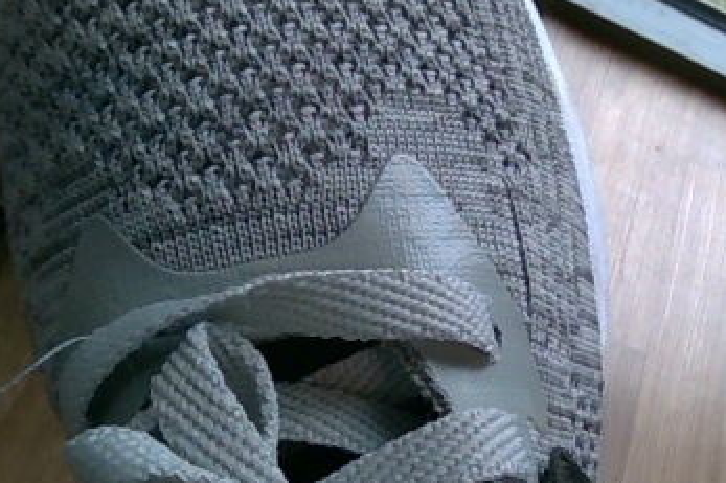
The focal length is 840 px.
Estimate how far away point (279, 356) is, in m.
0.084
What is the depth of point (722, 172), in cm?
95.8
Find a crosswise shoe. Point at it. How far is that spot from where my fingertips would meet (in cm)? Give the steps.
Where the fingertips would meet: pixel (526, 477), depth: about 10.0 cm
Crosswise shoe: pixel (296, 201), depth: about 9.3 cm
Ahead = object depth - fingertip depth = 9.3 - 10.0 = -0.7 cm
Right of the fingertips: about -2.6 cm
Down from the fingertips: about -3.2 cm
Distance = sqrt(ahead^2 + right^2 + down^2) = sqrt((-0.7)^2 + (-2.6)^2 + (-3.2)^2) = 4.2 cm
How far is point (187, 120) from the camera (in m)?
0.098
